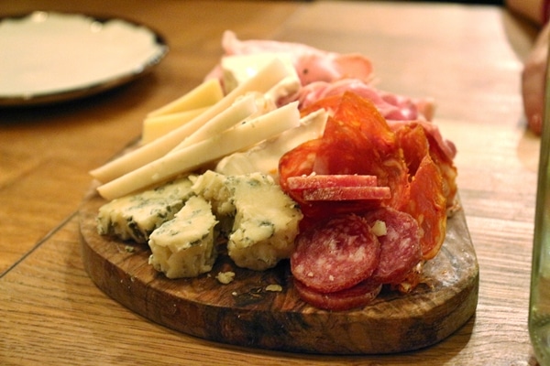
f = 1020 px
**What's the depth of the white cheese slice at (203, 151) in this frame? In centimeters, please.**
It's about 55.4 cm away.

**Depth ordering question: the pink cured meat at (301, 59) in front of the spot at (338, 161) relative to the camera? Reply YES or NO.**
NO

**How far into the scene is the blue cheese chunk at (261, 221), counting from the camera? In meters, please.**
Close to 0.504 m.

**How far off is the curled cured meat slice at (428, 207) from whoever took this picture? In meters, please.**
Maybe 0.516 m.

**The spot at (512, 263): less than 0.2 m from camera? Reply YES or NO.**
NO

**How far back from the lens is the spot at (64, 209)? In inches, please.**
About 24.9 in.

